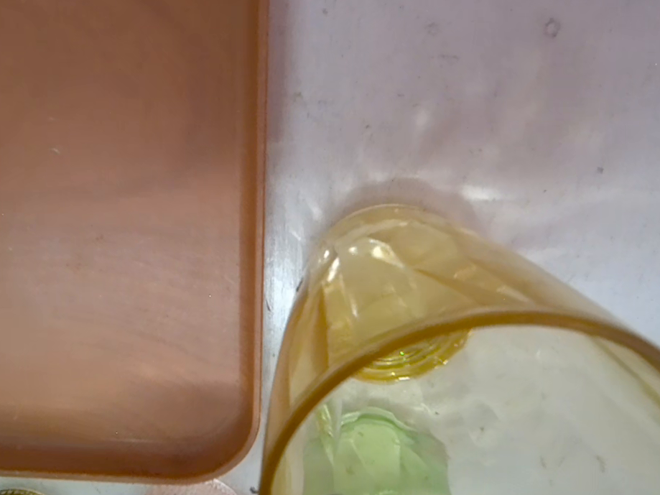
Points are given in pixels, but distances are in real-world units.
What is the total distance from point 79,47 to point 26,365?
0.11 m

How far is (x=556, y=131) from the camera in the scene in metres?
0.16

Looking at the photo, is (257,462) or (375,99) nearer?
(375,99)

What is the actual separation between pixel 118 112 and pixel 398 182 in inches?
3.61

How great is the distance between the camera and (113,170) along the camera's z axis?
148mm

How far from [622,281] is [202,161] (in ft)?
0.48

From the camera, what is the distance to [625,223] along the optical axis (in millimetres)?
177

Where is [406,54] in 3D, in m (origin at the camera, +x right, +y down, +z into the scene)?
(0.021, -0.053, 0.150)

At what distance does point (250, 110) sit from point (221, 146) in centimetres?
1.4

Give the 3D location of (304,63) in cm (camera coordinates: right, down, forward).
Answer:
(-0.9, -5.2, 14.6)

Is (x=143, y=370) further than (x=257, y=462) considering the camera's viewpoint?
No

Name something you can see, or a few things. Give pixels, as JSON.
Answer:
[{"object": "amber glass", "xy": [556, 358]}]

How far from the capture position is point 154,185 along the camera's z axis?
0.496 feet

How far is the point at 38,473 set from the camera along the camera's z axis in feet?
0.59

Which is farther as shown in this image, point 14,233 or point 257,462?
point 257,462

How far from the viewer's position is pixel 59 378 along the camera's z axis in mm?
174

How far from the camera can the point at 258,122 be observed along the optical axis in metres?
0.15

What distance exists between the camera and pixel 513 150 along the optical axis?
164 mm
